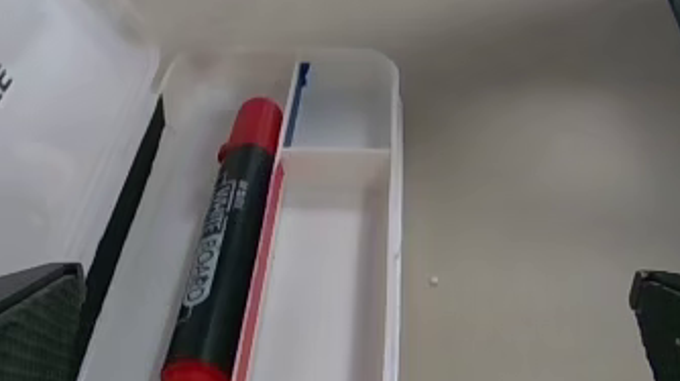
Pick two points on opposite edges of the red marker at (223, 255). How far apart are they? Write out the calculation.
Physical size: about 1.6 cm
Endpoints: (197, 249), (255, 264)
Size in the image = sqrt((255 - 197)^2 + (264 - 249)^2) = 60 px
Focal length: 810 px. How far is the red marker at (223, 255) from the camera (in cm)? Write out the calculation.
Distance from the camera = focal length * physical size / size in the image = 810 * 1.6 / 60 = 21.6 cm
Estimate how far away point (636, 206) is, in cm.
24.6
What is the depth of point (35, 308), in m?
0.086
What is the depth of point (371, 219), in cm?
23.9
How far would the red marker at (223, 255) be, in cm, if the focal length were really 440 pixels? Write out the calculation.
Distance from the camera = focal length * physical size / size in the image = 440 * 1.6 / 60 = 11.7 cm
